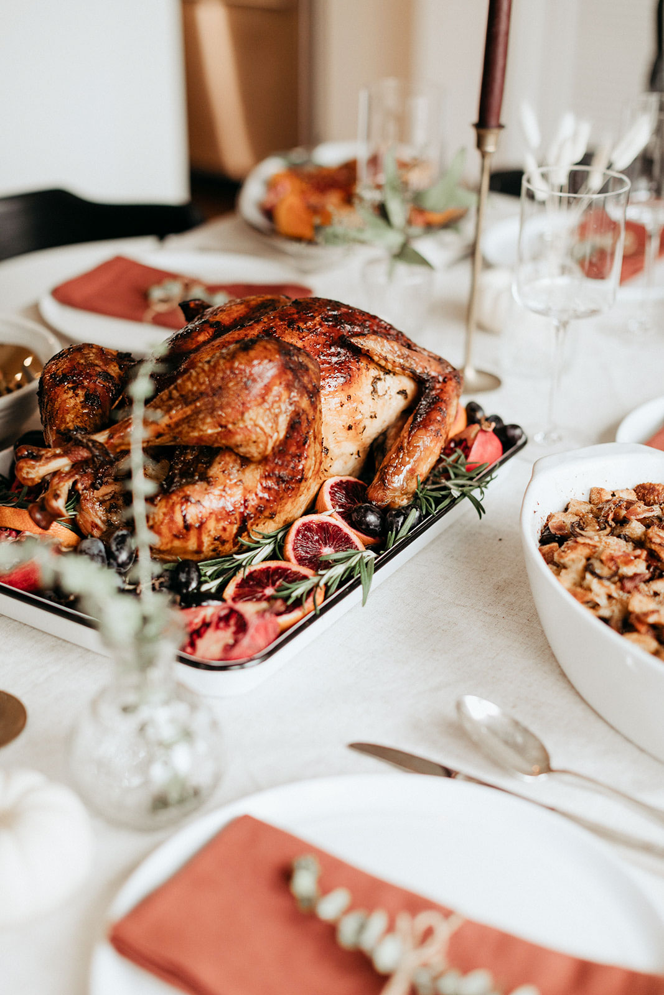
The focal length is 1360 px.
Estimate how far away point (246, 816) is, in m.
0.78
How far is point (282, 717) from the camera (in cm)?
87.4
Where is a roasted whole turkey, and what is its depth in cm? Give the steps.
Pixel: (243, 422)
Edge pixels: (16, 467), (458, 380)
Size in the image = √((458 − 16)² + (467 − 380)²) = 450 px
Real size ≈ 32.0 cm
Depth = focal length × real size / size in the image = 1360 × 32.0 / 450 = 96.7 cm
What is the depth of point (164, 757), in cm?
78.5
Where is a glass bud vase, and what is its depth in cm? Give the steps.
Pixel: (145, 744)
Edge pixels: (144, 828), (151, 647)
Size in the image = √((151 − 144)² + (828 − 647)²) = 181 px
Real size ≈ 10.5 cm
Depth = focal length × real size / size in the image = 1360 × 10.5 / 181 = 78.9 cm
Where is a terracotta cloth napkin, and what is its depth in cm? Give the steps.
Pixel: (135, 283)
Edge pixels: (51, 291), (310, 291)
Size in the image = 310 − 51 = 259 px
Real size ≈ 25.7 cm
Depth = focal length × real size / size in the image = 1360 × 25.7 / 259 = 134.9 cm
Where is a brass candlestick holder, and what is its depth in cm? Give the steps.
Pixel: (471, 321)
Edge pixels: (473, 393), (485, 129)
Size in the image = √((485 − 473)² + (393 − 129)²) = 264 px
Real size ≈ 24.6 cm
Depth = focal length × real size / size in the image = 1360 × 24.6 / 264 = 126.7 cm
